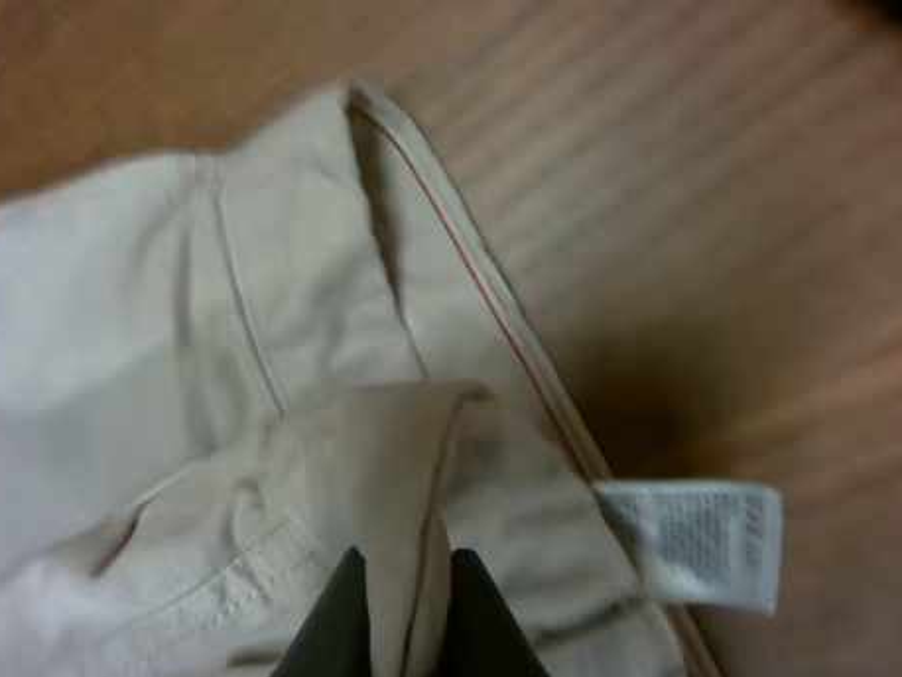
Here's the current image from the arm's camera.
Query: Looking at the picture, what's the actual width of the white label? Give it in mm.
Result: roughly 41 mm
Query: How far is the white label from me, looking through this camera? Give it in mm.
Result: roughly 166 mm
